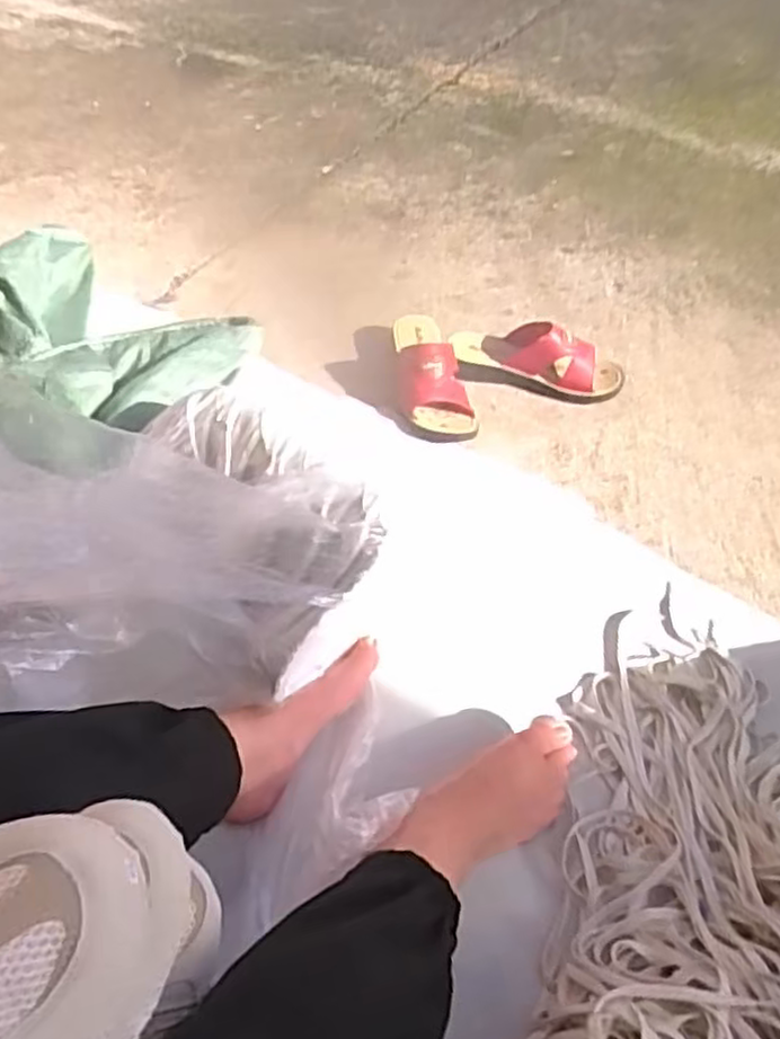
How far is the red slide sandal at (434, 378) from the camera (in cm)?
103.3
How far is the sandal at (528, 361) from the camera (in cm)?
104.0
